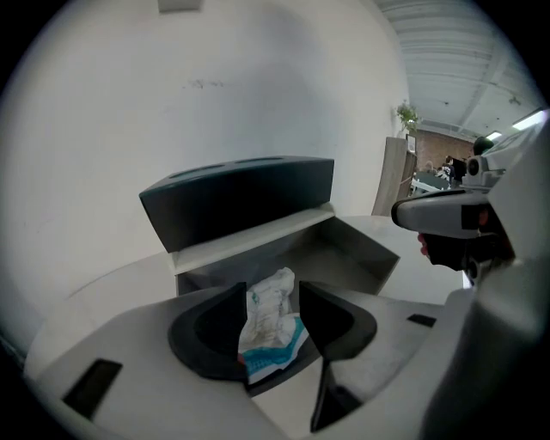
At what distance from the camera does the surface at (312, 207) appear?
Approx. 19.7cm

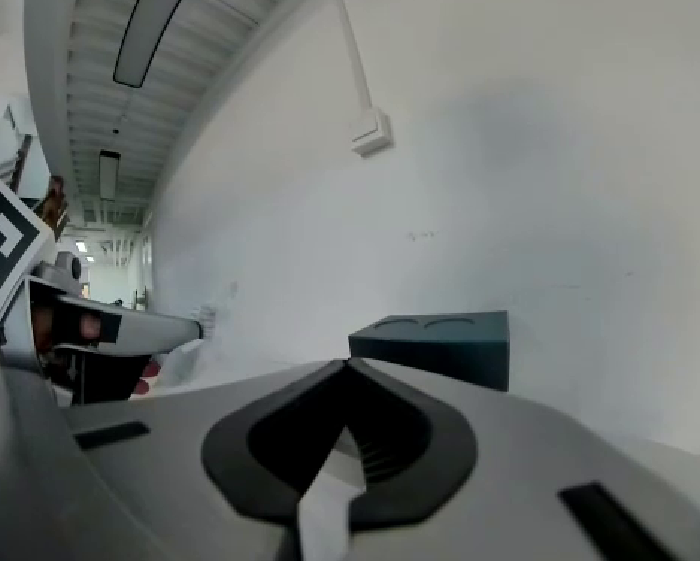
At what distance from the camera does the surface at (330, 343) appear?
Approx. 61.0cm

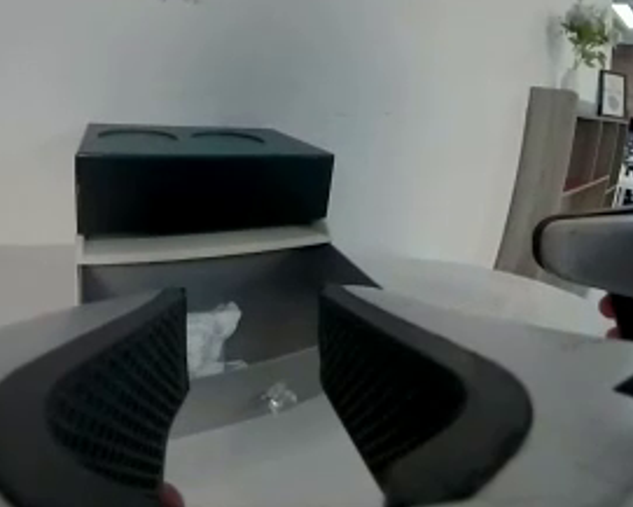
At what distance from the camera does the surface at (290, 382) appear?
Approx. 25.3cm

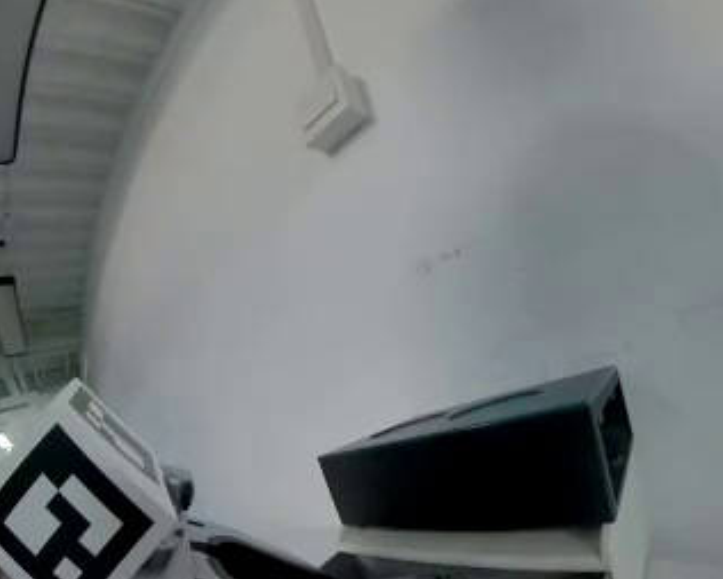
At what distance from the camera does the box at (490, 465) appear?
Approx. 17.3cm

